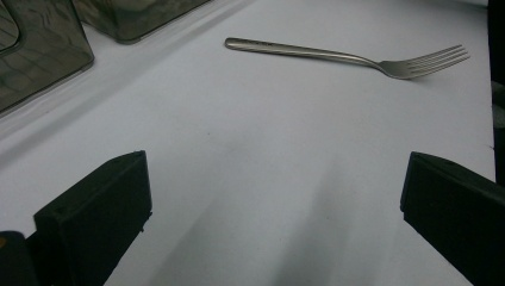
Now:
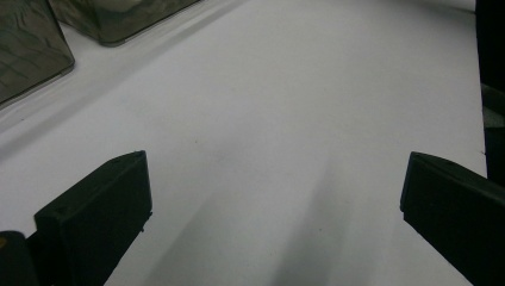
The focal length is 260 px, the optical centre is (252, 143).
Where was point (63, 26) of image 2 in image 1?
[84, 25]
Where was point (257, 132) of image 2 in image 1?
[267, 126]
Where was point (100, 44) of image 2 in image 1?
[117, 42]
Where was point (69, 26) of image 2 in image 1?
[88, 25]
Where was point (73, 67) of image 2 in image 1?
[92, 63]
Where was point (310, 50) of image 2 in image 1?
[318, 47]
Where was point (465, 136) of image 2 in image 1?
[473, 131]
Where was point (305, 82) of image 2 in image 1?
[314, 78]
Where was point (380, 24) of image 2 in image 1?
[389, 21]
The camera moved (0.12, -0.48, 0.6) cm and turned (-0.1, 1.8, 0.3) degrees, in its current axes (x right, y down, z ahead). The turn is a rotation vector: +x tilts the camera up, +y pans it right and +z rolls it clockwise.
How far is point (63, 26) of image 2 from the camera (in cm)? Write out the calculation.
Match in image 1: (84, 25)
Lens distortion: small
Corrected for the turn = (84, 25) rotated by (0.1, -1.8, -0.3) degrees = (71, 23)
Shift in x = 71 - 63 = 8 px, too small to triangulate
Depth by eye ~ 19.2 cm
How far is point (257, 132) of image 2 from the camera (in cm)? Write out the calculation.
Match in image 1: (267, 126)
Lens distortion: small
Corrected for the turn = (267, 126) rotated by (0.1, -1.8, -0.3) degrees = (259, 126)
Shift in y = 126 - 132 = -6 px, too small to triangulate
Depth by eye ~ 16.1 cm
